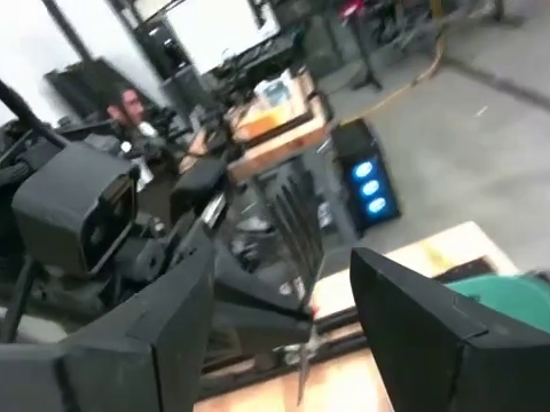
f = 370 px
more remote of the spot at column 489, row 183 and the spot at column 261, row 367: the spot at column 489, row 183
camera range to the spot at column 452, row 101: 3.0 m
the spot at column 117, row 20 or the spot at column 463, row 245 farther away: the spot at column 117, row 20
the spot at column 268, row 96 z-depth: 2.1 m
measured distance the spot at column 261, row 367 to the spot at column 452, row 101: 3.0 m
